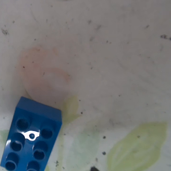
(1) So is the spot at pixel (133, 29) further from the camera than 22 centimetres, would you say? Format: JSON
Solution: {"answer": false}
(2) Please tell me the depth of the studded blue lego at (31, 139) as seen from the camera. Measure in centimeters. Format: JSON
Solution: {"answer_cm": 10.1}
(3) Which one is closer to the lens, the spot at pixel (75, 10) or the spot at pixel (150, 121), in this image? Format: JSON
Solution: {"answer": "spot at pixel (75, 10)"}
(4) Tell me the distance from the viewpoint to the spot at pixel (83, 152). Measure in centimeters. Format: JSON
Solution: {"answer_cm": 13.3}
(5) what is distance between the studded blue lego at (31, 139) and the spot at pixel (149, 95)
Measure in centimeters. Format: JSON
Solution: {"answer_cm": 8.4}
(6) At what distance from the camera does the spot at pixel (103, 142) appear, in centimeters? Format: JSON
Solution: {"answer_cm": 13.3}
